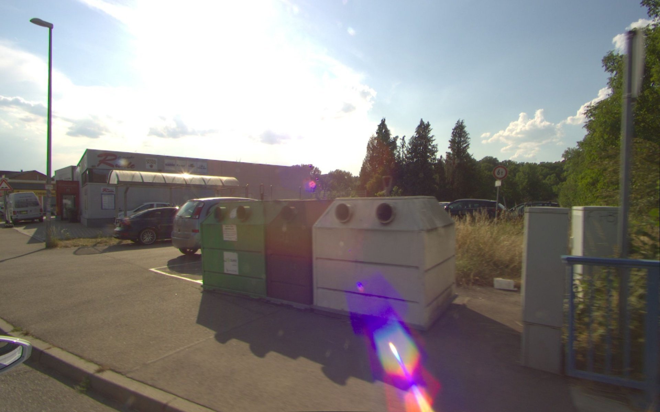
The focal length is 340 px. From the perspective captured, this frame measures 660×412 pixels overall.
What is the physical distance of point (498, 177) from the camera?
1453 cm

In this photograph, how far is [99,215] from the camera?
21.4 metres

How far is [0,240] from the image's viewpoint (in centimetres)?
1530

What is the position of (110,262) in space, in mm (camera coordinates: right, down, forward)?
(-5735, 1262, 8796)

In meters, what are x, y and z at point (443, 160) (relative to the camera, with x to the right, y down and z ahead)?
(13.36, -5.86, 39.73)

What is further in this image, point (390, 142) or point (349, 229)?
point (390, 142)

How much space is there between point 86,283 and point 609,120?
20.0 meters

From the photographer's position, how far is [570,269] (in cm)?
281

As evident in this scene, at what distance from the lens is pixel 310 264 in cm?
445

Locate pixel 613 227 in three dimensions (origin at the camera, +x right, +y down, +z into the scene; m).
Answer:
(3.55, 0.18, 4.23)

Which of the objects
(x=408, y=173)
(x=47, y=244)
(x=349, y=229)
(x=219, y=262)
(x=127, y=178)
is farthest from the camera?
(x=408, y=173)

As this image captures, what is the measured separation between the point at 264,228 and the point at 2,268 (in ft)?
26.6

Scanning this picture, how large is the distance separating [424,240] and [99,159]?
78.4 ft

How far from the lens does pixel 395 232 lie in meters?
3.80

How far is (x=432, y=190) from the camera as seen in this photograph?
37.2 metres

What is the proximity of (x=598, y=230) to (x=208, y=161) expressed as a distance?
2520 cm

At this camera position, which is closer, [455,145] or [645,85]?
[645,85]

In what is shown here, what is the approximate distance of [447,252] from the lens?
4.38 m

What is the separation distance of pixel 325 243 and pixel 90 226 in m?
22.4

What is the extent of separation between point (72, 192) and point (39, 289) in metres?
27.5

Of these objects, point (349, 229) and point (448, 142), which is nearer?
point (349, 229)

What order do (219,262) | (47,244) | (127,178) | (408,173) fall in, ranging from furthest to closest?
(408,173) > (127,178) > (47,244) > (219,262)

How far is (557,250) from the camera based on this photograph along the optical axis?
2845mm
